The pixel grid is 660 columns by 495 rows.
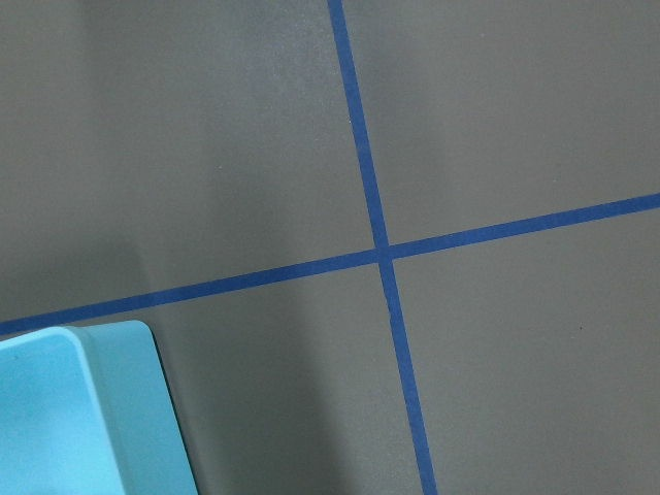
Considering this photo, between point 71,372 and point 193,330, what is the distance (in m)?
0.095

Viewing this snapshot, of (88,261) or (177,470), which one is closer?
(177,470)

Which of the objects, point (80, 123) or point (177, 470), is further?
point (80, 123)

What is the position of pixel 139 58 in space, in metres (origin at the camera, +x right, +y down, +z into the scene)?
(-0.138, -0.136, 0.345)

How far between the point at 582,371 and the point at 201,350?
0.890 feet

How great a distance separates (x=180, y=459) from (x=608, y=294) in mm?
320

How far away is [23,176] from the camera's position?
0.351m

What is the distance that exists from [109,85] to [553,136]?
1.048 ft

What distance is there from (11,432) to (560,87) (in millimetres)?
470

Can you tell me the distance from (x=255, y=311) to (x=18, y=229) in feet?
0.616

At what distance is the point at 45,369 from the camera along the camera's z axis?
350mm

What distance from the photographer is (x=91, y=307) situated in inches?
13.77

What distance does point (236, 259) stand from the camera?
344 mm

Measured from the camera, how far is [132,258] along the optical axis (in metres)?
0.348

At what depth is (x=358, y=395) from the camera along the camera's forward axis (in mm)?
341

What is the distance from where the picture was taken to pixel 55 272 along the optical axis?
352mm

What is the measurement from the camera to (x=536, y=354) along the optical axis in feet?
1.099

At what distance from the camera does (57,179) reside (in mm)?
350

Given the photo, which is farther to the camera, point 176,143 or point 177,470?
point 176,143

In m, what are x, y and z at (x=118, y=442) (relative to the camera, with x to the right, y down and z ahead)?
(-0.113, 0.105, 0.252)

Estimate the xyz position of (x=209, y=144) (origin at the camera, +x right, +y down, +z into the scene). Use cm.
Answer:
(-8.7, -7.3, 34.4)
